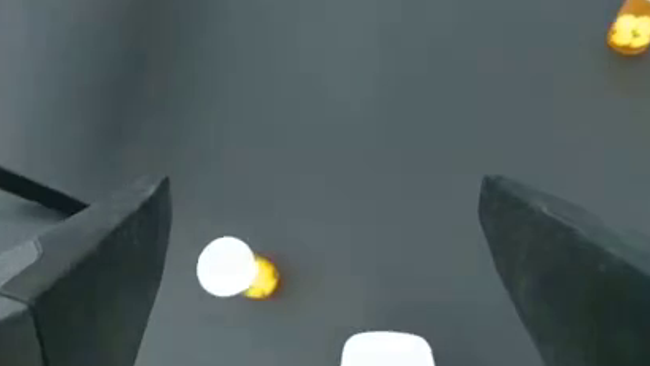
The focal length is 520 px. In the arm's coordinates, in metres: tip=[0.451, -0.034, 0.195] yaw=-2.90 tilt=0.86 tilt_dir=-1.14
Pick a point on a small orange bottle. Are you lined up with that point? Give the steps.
Small orange bottle: at (238, 271)
Spot straight below the gripper: (379, 311)
Offset right in the picture ~ -0.063 m
Offset up in the picture ~ 0.013 m
Picture right, in the arm's axes = (cos(yaw), sin(yaw)) = (cos(-2.90), sin(-2.90)) = (-0.971, -0.239)
Picture up, in the arm's axes = (-sin(yaw), cos(yaw)) = (0.239, -0.971)
Move = offset right * picture right + offset up * picture up = -0.063 * (-0.971, -0.239) + 0.013 * (0.239, -0.971) = (0.064, 0.002) m
Target = tip + move = (0.451, -0.034) + (0.064, 0.002) = (0.515, -0.032) m
Distance to move = sqrt(0.064**2 + 0.002**2) = 0.064 m
Lined up (within 0.02 m)? 0.064 >= 0.02, so no
